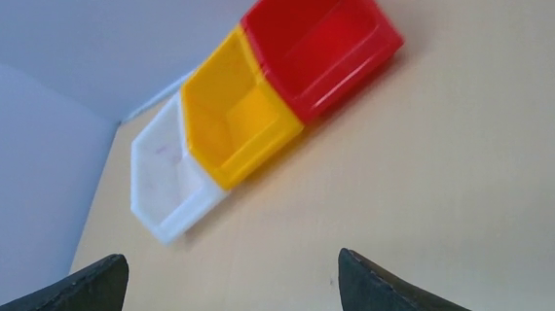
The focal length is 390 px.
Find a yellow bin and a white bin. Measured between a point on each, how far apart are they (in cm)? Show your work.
Yellow bin: at (240, 122), depth ≈ 53.9 cm
White bin: at (175, 192), depth ≈ 58.2 cm
Difference in the image plane ≈ 13.7 cm
Depth difference = 58.2 - 53.9 = 4.3 cm
Total distance = √(difference in the image plane² + depth difference²) = √(13.7² + 4.3²) = 14.4 cm
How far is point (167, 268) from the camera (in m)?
0.535
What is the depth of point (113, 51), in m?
0.726
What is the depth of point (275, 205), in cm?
43.2
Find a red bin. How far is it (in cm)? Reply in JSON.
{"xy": [317, 30], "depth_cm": 49.5}
